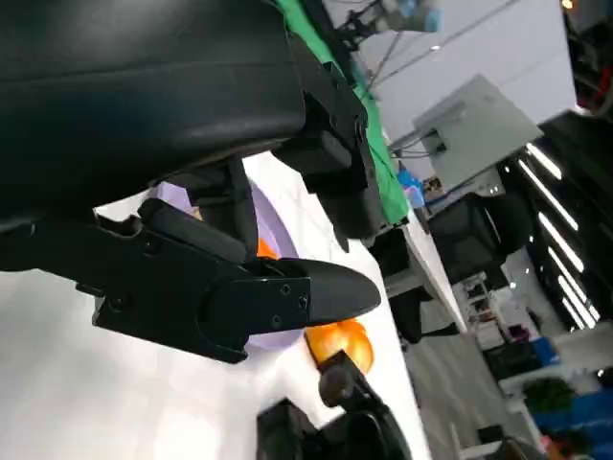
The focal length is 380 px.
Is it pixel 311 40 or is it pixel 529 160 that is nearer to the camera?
pixel 311 40

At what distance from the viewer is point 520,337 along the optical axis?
5253mm

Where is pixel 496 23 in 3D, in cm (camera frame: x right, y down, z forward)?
(95.6, -107.9, 192.7)

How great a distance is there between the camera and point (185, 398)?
0.252 meters

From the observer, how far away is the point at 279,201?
555mm

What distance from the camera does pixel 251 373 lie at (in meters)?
0.324

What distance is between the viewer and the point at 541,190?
198.71 inches

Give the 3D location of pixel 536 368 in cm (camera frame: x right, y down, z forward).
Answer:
(301.6, 184.2, 499.8)

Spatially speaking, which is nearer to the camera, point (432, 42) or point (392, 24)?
point (392, 24)

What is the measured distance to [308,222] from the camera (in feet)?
2.059

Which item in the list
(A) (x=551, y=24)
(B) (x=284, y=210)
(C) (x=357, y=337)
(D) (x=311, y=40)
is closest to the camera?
(C) (x=357, y=337)

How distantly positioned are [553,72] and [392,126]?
35.45 inches

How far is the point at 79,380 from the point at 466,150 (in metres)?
1.424

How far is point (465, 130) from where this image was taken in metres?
1.440

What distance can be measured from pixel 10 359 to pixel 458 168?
1.404m

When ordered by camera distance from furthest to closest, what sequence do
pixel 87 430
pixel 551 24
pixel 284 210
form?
1. pixel 551 24
2. pixel 284 210
3. pixel 87 430

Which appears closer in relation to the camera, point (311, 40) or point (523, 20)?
point (311, 40)

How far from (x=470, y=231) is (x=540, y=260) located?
157.71 inches

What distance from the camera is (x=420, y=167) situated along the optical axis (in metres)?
2.357

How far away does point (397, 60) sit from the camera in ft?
6.808

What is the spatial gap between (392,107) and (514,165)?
3.706m

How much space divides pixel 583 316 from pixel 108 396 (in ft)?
20.576

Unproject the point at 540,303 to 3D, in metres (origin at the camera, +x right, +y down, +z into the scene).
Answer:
(3.288, 1.035, 5.365)
